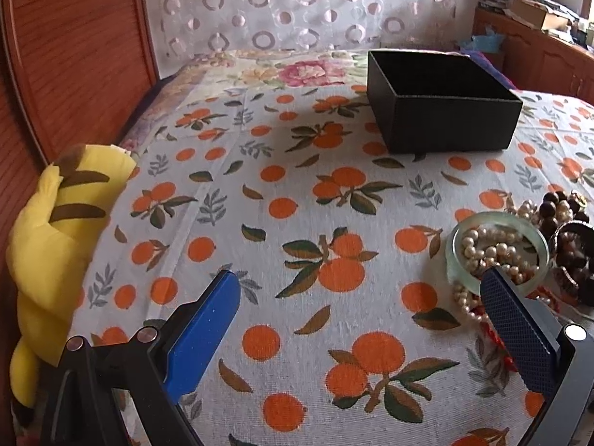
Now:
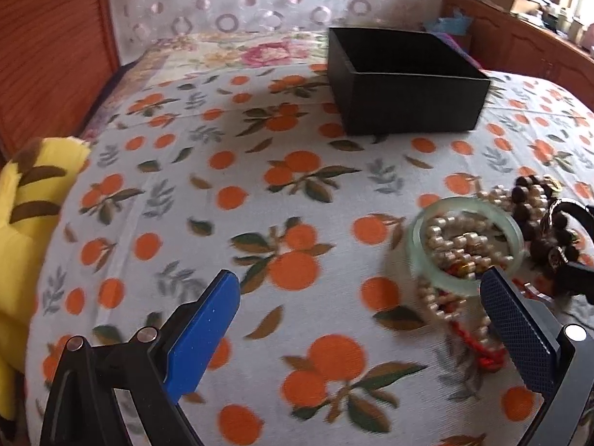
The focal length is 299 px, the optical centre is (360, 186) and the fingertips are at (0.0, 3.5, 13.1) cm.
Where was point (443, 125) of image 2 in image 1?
[477, 145]
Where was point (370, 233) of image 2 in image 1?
[410, 243]
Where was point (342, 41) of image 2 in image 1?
[382, 66]
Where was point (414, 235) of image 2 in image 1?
[450, 245]
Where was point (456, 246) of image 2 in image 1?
[488, 256]
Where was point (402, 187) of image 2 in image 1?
[439, 202]
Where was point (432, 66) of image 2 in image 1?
[467, 89]
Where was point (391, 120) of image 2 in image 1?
[430, 140]
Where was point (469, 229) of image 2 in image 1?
[500, 241]
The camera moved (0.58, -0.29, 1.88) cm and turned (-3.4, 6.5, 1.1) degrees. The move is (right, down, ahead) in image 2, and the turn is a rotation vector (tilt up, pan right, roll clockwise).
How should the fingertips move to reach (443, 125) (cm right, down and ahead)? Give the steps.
Same point in image 1: (477, 145)
Lens distortion: small
With the camera's turn undone = (477, 145) rotated by (3.4, -6.5, -1.1) degrees = (439, 127)
Parallax in x = 439 − 443 = -4 px, too small to triangulate
Estimated depth ≈ 25.5 cm
Right of the camera ≈ 7.4 cm
Down from the camera ≈ -5.4 cm
From the fingertips = (right, down, depth) − fingertips = (7.4, -5.4, 25.5) − (0.0, 3.5, 13.1) = (7.4, -8.9, 12.4) cm
If I closed now, would that point be between the fingertips? no
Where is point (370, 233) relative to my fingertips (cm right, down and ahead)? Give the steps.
Same point in image 1: (410, 243)
Lens distortion: small
With the camera's turn undone = (410, 243) rotated by (3.4, -6.5, -1.1) degrees = (376, 224)
Parallax in y = 224 − 233 = -9 px, too small to triangulate
Estimated depth ≈ 17.8 cm
Right of the camera = (x − centre x) × depth / focal length = (370 − 360) × 17.8 / 299 = 0.6 cm
Down from the camera = (y − centre y) × depth / focal length = (233 − 186) × 17.8 / 299 = 2.8 cm
From the fingertips = (right, down, depth) − fingertips = (0.6, 2.8, 17.8) − (0.0, 3.5, 13.1) = (0.6, -0.7, 4.7) cm
If I closed now, would that point be between the fingertips? no
